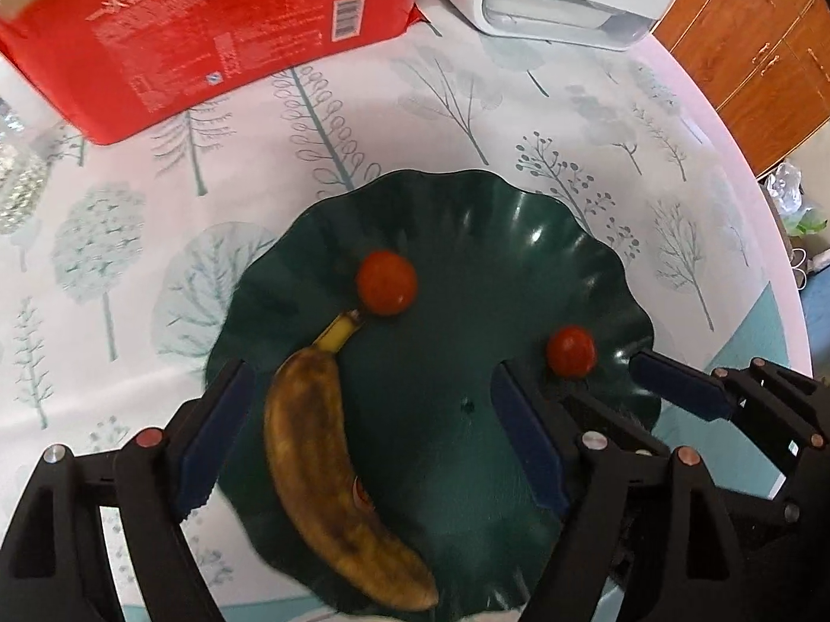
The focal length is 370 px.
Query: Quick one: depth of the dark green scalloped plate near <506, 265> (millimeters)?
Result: 185 mm
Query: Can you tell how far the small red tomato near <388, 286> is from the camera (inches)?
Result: 6.5 in
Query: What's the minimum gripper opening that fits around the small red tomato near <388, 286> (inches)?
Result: 1.1 in
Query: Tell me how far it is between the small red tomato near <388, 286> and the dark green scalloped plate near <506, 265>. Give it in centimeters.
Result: 6.9 cm
